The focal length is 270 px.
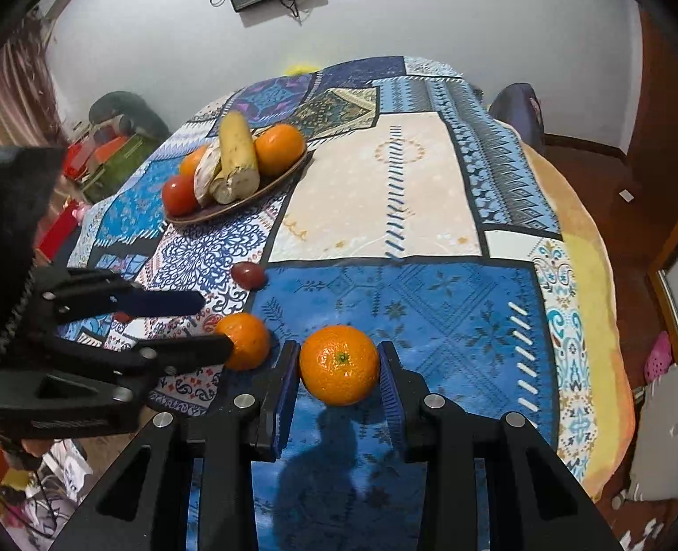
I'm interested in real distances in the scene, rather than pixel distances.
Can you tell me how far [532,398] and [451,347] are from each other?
6.0 centimetres

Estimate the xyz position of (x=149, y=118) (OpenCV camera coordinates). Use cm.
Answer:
(-110.8, -94.0, 113.0)

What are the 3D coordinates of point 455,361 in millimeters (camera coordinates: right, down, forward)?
(66, 48, 140)

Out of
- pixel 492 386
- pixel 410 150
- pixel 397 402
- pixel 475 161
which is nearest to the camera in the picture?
pixel 397 402

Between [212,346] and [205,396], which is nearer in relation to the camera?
[212,346]

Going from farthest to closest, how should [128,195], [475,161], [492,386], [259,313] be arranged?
[128,195], [475,161], [259,313], [492,386]

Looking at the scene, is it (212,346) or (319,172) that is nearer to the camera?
(212,346)

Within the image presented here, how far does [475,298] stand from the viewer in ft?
0.52

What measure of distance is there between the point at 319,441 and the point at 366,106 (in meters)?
0.46

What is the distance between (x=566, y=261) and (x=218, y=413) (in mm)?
246

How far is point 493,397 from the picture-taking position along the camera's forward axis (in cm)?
12.1

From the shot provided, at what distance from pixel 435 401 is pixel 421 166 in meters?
0.23

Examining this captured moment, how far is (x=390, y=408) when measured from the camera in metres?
0.09

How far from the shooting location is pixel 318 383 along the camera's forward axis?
0.10 meters

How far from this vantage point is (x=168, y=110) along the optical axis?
3.897 feet

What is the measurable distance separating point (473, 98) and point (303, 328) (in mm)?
463

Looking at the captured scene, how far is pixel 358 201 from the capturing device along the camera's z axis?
0.772ft

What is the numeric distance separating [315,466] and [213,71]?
1.64 m

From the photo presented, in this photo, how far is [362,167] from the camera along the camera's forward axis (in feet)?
0.87

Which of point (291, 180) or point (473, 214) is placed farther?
point (291, 180)

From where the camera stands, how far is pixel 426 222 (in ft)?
0.67

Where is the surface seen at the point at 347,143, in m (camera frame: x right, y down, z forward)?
(0.010, -0.160, 0.304)

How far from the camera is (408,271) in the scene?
182 mm
